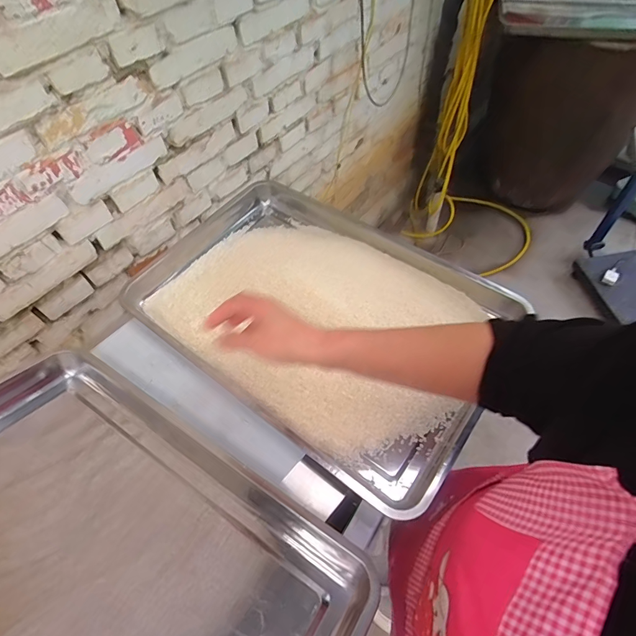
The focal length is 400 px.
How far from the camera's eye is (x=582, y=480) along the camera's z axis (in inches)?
9.31

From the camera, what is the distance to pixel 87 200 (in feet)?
2.774

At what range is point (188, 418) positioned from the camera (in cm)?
60.7

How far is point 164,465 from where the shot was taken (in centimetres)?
55.5

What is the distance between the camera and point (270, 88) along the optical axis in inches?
42.30

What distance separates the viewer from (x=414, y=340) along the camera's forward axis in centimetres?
41.4

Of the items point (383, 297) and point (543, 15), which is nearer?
point (383, 297)

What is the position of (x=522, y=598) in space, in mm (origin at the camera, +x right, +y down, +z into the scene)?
(113, 155, 220)

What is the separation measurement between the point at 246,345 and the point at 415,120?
166.4 cm

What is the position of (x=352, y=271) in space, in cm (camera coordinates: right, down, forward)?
(6.0, -8.0, 68.9)

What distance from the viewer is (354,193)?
1.772 m

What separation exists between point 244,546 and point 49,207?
0.739 m

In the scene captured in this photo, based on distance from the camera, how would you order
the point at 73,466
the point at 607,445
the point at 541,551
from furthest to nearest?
the point at 73,466, the point at 607,445, the point at 541,551

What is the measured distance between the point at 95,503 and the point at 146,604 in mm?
142

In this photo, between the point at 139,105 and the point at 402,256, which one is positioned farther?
the point at 139,105

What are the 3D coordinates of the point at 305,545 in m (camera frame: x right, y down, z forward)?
(-0.016, 0.281, 0.491)

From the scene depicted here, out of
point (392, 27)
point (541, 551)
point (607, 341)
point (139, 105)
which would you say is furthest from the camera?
point (392, 27)

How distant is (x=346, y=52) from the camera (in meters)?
1.220

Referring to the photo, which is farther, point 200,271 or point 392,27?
point 392,27

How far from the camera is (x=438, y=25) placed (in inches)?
60.95

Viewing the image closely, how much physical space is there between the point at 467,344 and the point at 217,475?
37.6 cm

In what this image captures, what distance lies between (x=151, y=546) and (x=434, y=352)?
1.348ft

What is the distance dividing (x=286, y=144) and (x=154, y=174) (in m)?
0.456
